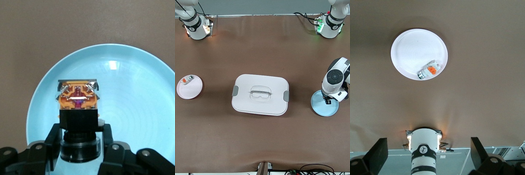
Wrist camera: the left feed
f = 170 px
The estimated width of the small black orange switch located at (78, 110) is 3.1 centimeters.
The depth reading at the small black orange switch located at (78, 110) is 13.7 centimeters.
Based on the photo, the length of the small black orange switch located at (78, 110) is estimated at 6.5 centimeters.
